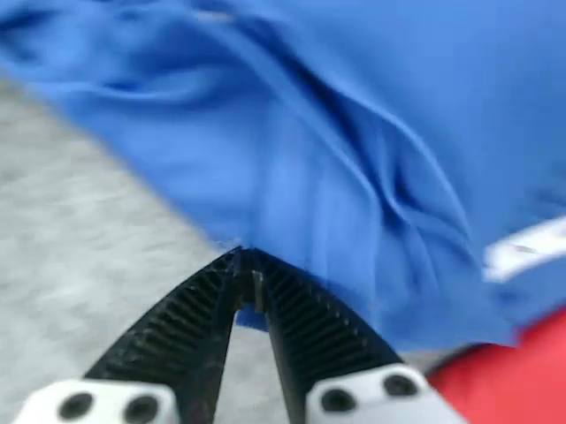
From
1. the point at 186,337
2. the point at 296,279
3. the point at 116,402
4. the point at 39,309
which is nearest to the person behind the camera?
the point at 116,402

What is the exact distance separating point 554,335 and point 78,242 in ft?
0.590

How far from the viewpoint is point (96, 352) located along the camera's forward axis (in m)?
0.167

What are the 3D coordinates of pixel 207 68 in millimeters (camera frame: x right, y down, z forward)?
(-20, -39, 114)

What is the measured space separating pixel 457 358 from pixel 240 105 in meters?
0.134

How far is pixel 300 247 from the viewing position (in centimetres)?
13.0

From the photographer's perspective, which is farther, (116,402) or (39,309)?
(39,309)

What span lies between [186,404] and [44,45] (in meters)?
0.100

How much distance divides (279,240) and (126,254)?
5.8 centimetres

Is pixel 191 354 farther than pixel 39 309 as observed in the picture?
No

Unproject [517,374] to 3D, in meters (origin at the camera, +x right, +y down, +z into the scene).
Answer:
(0.091, 0.064, 0.153)

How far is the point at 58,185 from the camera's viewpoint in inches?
5.34

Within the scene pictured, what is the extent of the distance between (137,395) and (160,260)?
0.077m

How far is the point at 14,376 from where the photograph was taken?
174 mm

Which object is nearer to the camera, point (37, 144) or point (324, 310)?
point (324, 310)

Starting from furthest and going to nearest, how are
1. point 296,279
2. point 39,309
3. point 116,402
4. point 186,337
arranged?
point 39,309, point 296,279, point 186,337, point 116,402

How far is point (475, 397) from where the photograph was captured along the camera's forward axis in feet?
0.507

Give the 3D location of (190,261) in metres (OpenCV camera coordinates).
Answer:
(-0.032, 0.020, 0.147)

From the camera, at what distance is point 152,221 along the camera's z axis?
14.0 centimetres

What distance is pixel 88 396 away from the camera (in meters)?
0.074

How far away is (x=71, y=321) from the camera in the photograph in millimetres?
160

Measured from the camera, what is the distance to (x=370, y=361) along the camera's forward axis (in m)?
0.085
